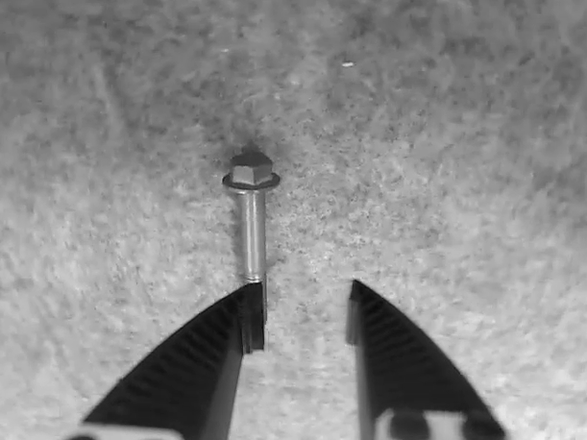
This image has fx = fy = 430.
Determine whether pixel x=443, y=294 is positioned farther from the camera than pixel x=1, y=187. yes
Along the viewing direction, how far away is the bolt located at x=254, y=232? about 17.2 centimetres
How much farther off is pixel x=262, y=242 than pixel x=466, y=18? about 2.5 centimetres
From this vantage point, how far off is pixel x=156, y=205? about 16.7 centimetres
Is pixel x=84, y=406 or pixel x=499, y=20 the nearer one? pixel x=499, y=20
